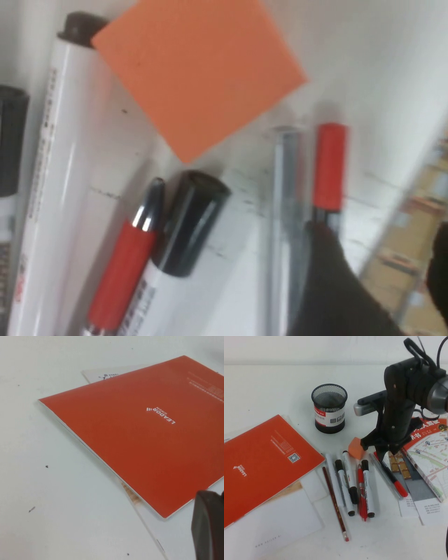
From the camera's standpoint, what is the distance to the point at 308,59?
13.0cm

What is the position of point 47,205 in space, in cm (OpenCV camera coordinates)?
(-5.0, 1.0, 12.4)

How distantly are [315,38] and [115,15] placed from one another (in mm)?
59

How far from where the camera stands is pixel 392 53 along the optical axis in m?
0.130

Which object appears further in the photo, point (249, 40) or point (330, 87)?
point (330, 87)

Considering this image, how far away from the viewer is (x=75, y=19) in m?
0.116

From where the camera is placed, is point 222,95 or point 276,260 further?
point 276,260

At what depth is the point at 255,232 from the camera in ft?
0.475

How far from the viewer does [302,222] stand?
5.52 inches

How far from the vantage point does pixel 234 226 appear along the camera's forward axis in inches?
5.68

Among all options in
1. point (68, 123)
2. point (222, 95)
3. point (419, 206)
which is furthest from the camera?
point (419, 206)

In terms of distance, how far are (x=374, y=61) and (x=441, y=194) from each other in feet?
0.165

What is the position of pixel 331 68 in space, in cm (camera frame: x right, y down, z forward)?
(3.5, -3.2, 13.0)

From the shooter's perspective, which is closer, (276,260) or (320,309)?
(320,309)

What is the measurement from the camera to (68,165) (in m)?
0.121

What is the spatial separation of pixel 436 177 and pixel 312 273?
0.062m

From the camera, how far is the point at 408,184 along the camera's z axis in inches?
5.54

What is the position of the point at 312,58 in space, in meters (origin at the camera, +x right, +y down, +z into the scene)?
(0.029, -0.035, 0.130)

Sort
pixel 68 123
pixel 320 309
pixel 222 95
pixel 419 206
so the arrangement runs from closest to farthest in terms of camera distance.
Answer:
1. pixel 320 309
2. pixel 222 95
3. pixel 68 123
4. pixel 419 206

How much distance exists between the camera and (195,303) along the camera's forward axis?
0.500 feet

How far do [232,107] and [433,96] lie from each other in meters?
0.073

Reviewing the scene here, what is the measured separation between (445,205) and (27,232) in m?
0.134

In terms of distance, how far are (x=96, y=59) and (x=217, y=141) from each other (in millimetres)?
43
